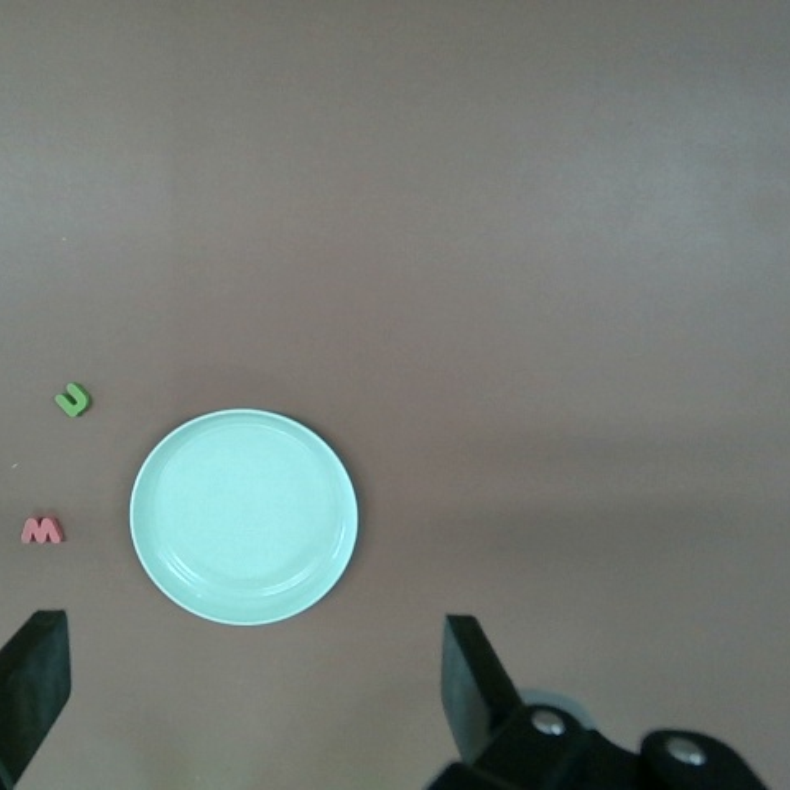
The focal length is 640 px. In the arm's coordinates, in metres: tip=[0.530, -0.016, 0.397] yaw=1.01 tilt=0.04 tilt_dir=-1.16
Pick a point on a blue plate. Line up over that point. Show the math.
Blue plate: pixel (242, 497)
Spot straight below the gripper: (296, 398)
Gap right in the image ≈ -0.049 m
Gap up in the image ≈ -0.090 m
Image right, in the arm's axes = (cos(yaw), sin(yaw)) = (cos(1.01), sin(1.01)) = (0.532, 0.847)
Image up, in the arm's axes = (-sin(yaw), cos(yaw)) = (-0.847, 0.532)
Move = gap right × image right + gap up × image up = -0.049 × (0.532, 0.847) + (-0.090) × (-0.847, 0.532) = (0.050, -0.089) m
Goal = tip + move = (0.530, -0.016) + (0.050, -0.089) = (0.580, -0.105) m
Length of the move = √(0.050² + (-0.089)²) = 0.102 m
Lined up before moving (within 0.02 m)? 0.102 ≥ 0.02, so no
